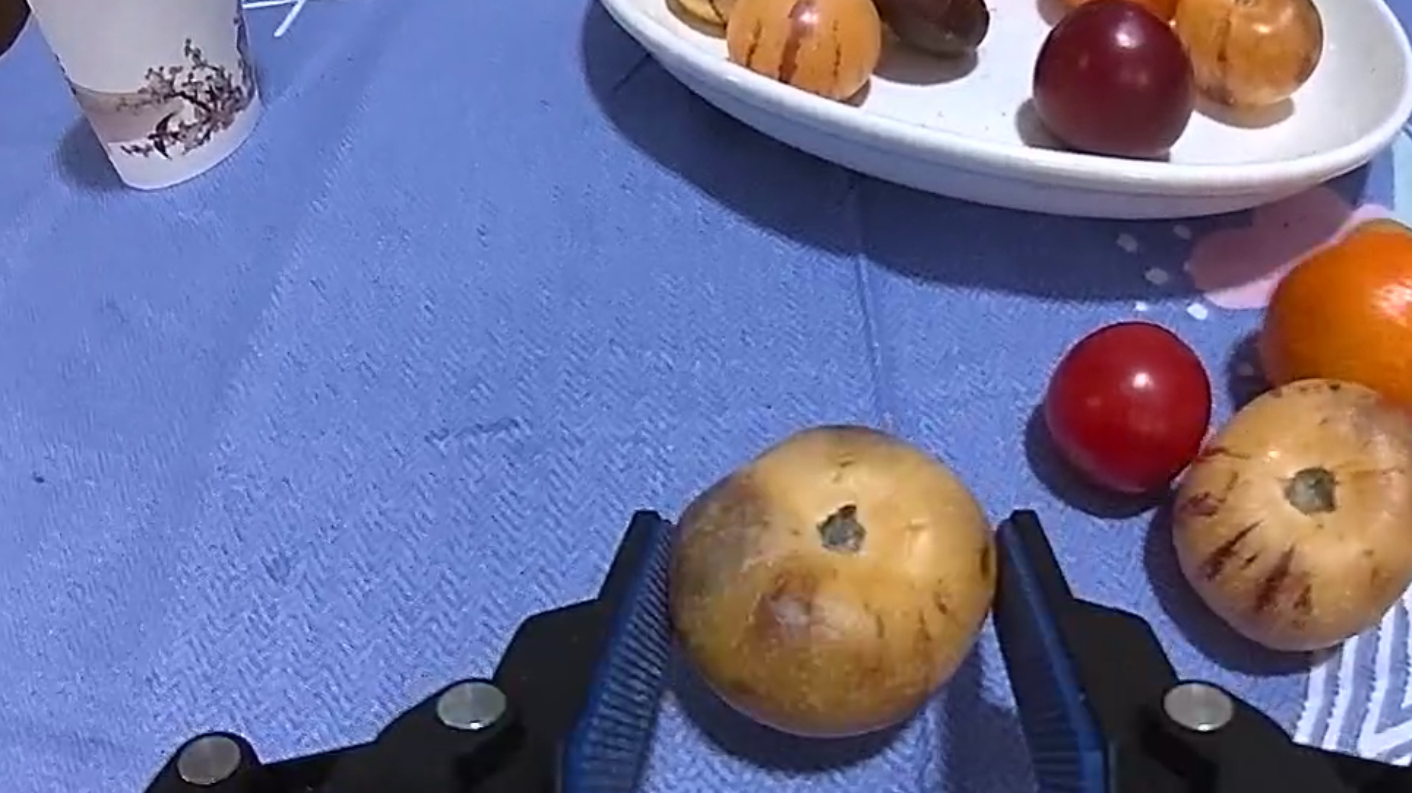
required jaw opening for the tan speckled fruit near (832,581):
4.1 cm
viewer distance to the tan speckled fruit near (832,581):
10.1 cm
